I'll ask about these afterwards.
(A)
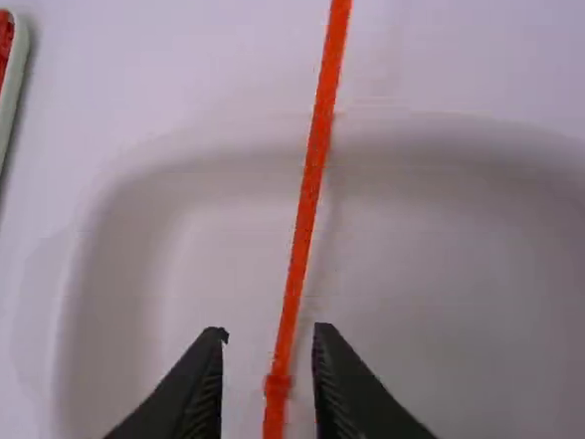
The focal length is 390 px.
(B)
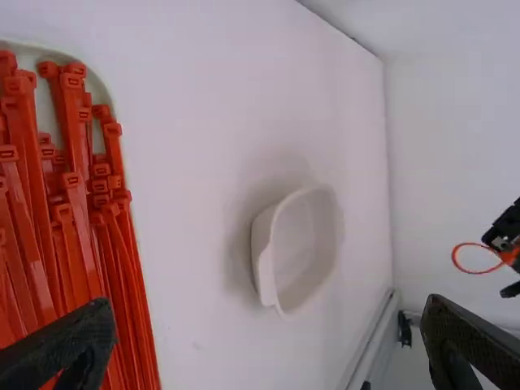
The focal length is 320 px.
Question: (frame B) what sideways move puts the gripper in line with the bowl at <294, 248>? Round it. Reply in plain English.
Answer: Approximately 4 centimetres to the right.

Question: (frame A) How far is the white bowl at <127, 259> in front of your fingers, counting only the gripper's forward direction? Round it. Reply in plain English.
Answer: Looks like 8 centimetres.

